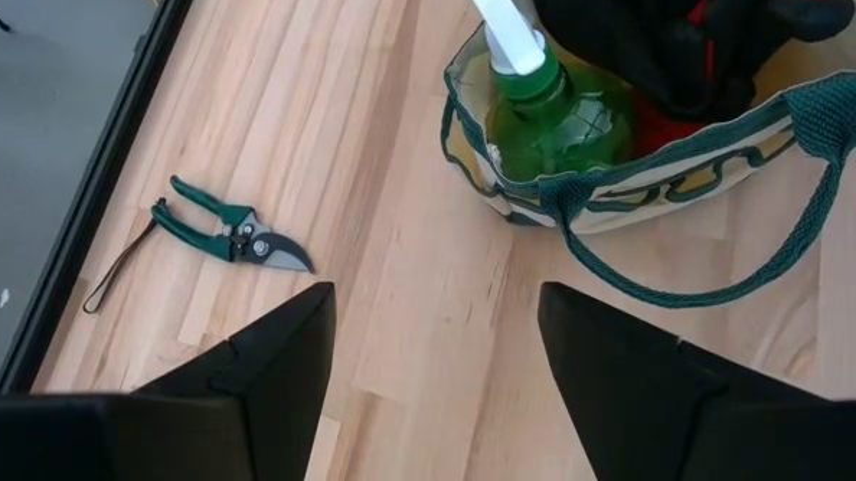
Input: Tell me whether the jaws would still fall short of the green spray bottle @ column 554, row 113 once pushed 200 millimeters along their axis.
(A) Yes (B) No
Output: (B) No
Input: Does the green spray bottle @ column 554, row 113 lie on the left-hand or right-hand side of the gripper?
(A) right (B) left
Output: (A) right
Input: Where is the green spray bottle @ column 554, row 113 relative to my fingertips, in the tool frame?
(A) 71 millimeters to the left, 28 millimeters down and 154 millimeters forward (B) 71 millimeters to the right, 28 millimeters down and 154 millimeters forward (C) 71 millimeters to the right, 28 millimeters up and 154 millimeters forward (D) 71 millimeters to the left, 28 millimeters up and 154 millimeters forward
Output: (C) 71 millimeters to the right, 28 millimeters up and 154 millimeters forward
